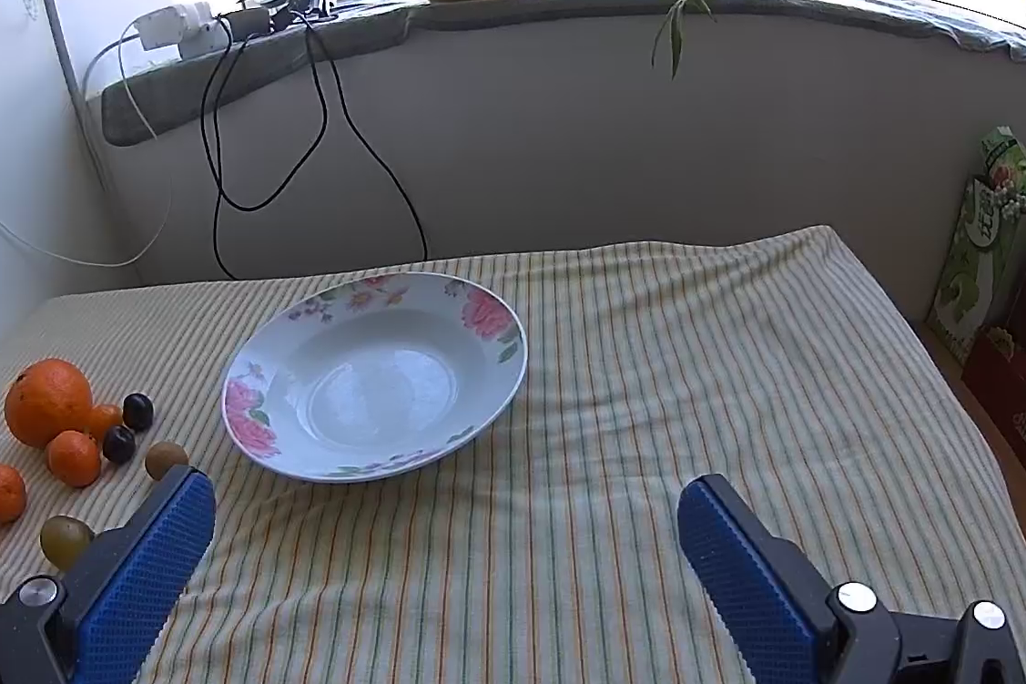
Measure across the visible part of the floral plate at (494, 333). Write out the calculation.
Actual size: about 17.6 cm
Opposite edges: (225, 429), (521, 327)
Size in pixels = sqrt((521 - 225)^2 + (429 - 327)^2) = 313 px
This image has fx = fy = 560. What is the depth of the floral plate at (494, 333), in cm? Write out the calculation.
Distance = focal length * actual size / size in pixels = 560 * 17.6 / 313 = 31.5 cm
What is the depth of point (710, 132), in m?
0.537
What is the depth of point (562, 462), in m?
0.273
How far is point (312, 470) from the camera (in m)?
0.259
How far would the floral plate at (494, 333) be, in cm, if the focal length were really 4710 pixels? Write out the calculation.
Distance = focal length * actual size / size in pixels = 4710 * 17.6 / 313 = 264.8 cm
